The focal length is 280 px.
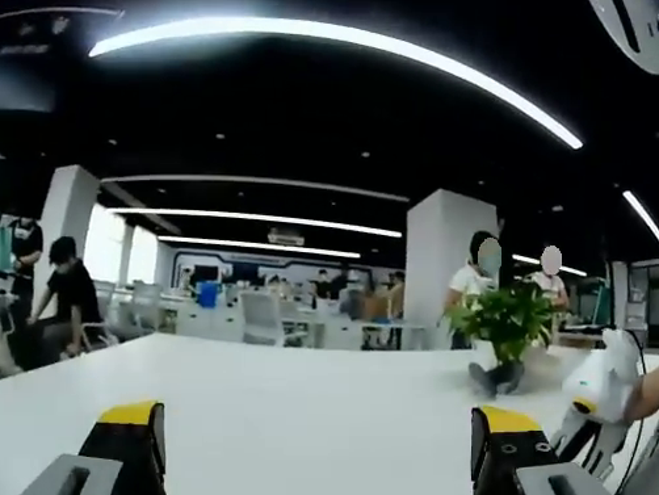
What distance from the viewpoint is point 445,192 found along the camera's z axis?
3.364m

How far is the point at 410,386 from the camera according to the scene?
0.666m

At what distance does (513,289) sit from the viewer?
69.2cm

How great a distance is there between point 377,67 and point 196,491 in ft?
8.103

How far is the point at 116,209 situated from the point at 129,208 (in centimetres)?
25.7

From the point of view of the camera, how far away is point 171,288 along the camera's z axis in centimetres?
411.9

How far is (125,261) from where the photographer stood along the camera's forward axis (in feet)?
13.329

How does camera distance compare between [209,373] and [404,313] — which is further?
[404,313]

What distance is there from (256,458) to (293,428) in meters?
0.120

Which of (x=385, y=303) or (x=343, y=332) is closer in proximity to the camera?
(x=343, y=332)

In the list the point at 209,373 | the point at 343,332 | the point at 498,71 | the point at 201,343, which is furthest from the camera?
the point at 343,332

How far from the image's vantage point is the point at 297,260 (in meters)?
4.501

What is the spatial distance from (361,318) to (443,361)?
7.828 feet

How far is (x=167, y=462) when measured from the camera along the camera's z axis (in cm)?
21.9

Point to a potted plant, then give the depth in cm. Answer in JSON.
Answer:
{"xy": [504, 332], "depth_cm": 63.8}

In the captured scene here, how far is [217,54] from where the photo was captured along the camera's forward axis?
1694mm

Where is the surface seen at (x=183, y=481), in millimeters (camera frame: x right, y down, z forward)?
(-164, 257, 194)

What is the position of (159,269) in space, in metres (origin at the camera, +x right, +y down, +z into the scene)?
(-2.947, 0.339, 4.165)
